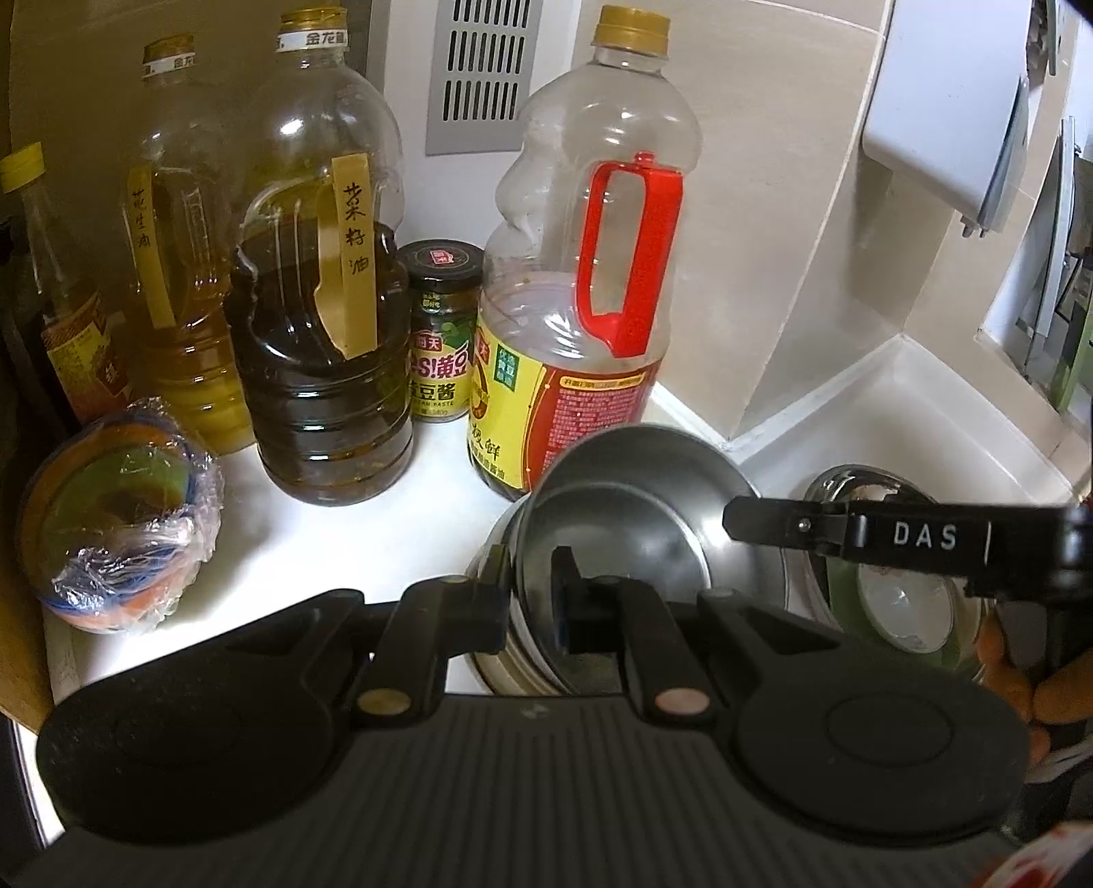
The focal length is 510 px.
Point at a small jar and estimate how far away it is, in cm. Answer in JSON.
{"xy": [440, 334], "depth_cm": 32.6}
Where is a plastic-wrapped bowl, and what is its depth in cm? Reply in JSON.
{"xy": [115, 526], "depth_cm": 18.9}
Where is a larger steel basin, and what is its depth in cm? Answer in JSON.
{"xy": [868, 479], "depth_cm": 35.2}
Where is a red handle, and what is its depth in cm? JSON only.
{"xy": [652, 262], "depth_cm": 21.4}
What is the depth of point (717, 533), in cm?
20.0
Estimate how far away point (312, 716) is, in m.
0.05
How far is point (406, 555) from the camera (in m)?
0.29
